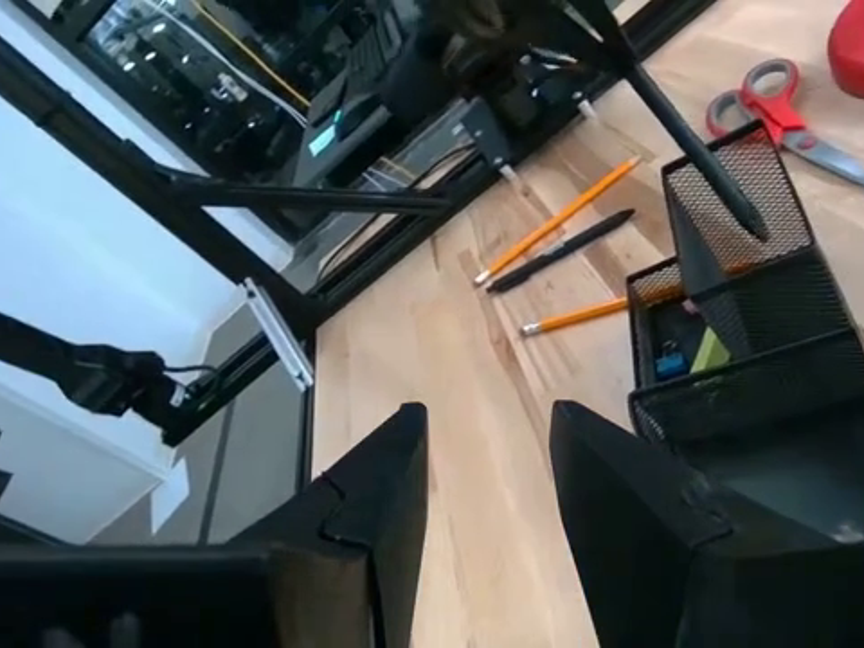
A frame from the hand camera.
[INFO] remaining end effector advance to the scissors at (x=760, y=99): 38 centimeters
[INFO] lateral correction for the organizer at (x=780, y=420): right
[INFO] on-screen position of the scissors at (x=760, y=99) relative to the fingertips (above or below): above
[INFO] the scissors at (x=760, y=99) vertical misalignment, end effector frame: up 6 centimeters
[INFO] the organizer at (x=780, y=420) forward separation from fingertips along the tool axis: 16 centimeters
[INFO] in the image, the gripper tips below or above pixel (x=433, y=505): above
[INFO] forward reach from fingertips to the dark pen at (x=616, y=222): 38 centimeters
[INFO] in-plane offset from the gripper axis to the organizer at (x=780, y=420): right 16 centimeters, down 9 centimeters
